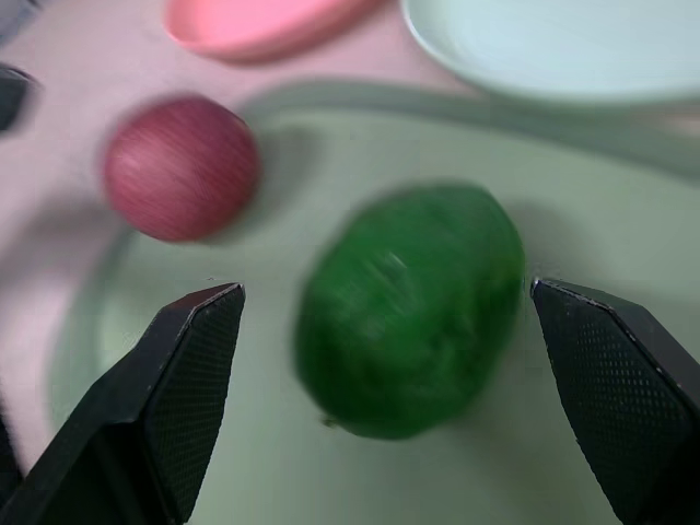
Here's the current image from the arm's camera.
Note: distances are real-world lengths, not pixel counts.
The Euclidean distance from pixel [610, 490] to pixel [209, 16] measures 13.8 inches.
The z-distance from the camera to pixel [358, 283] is 4.0 inches.
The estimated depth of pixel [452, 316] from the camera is 3.8 inches.
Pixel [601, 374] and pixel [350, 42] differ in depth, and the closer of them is pixel [601, 374].
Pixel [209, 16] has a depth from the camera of 12.2 inches.
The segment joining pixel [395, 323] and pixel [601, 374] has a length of 1.6 inches.
